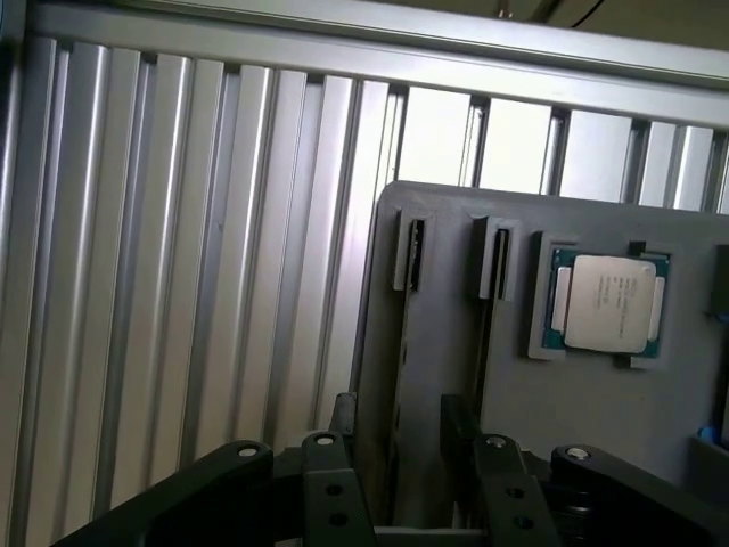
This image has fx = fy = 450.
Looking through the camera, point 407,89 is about 21 centimeters away.
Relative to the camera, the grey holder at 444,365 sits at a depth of 21 centimeters.
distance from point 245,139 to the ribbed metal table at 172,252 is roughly 6 centimeters
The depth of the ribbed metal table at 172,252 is 22 centimeters.
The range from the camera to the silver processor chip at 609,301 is 20 centimeters.
